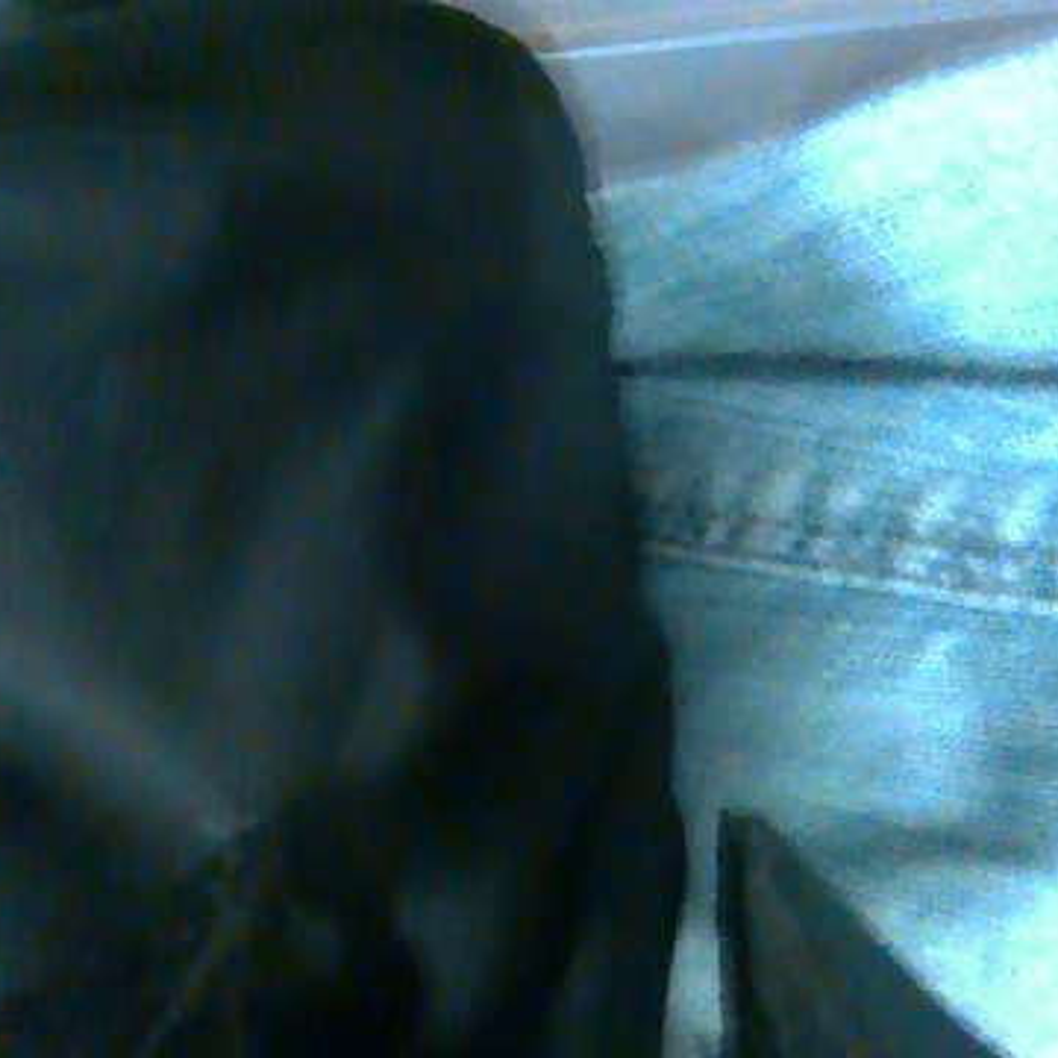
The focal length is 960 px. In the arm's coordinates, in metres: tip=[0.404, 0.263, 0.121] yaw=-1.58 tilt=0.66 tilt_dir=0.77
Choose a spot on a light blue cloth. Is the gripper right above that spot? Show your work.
Light blue cloth: at (1030, 480)
Going straight down, the gripper lands at: (459, 875)
Offset right in the image: about 0.051 m
Offset up in the image: about 0.039 m
Image right, in the arm's axes = (cos(yaw), sin(yaw)) = (cos(-1.58), sin(-1.58)) = (-0.009, -1.000)
Image up, in the arm's axes = (-sin(yaw), cos(yaw)) = (1.000, -0.009)
Move = offset right * image right + offset up * image up = 0.051 * (-0.009, -1.000) + 0.039 * (1.000, -0.009) = (0.039, -0.051) m
New position = tip + move = (0.404, 0.263) + (0.039, -0.051) = (0.443, 0.212) m
Distance to move = sqrt(0.039^2 + (-0.051)^2) = 0.064 m
Lined up (within 0.02 m)? 0.064 >= 0.02, so no
